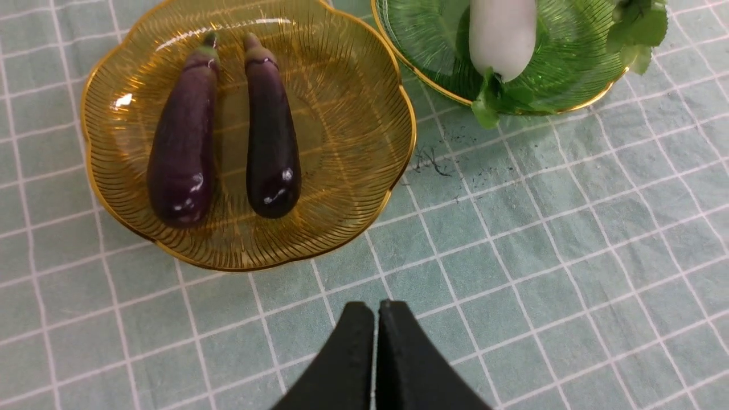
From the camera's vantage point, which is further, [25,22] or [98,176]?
[25,22]

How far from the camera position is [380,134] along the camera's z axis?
0.433 metres

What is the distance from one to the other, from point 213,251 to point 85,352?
0.357 ft

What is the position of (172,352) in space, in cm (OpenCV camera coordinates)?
(-13.7, 9.9, 36.5)

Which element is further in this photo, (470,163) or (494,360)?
(470,163)

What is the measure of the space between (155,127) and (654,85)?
45.4 centimetres

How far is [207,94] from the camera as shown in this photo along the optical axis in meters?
0.403

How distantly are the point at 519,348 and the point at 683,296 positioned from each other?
0.148m

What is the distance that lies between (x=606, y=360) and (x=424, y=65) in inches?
11.32

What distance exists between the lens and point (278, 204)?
374mm

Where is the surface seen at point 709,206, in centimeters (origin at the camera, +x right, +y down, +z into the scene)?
(29.9, -0.5, 45.1)

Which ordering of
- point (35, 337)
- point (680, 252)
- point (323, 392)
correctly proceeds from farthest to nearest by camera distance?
point (680, 252), point (35, 337), point (323, 392)

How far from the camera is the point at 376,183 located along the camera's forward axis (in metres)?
0.410

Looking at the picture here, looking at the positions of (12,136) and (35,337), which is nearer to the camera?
(35,337)

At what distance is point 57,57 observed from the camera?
439 millimetres

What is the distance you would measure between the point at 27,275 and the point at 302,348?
0.205m

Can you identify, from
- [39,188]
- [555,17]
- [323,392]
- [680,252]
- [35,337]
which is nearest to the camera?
[323,392]

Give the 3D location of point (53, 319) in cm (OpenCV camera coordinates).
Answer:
(-22.1, 7.6, 36.4)

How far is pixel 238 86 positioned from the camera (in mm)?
445

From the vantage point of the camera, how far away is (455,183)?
43.4 cm

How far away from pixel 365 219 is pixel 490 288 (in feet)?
0.375

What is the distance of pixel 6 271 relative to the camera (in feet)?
1.221

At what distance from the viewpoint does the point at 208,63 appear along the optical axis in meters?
0.415
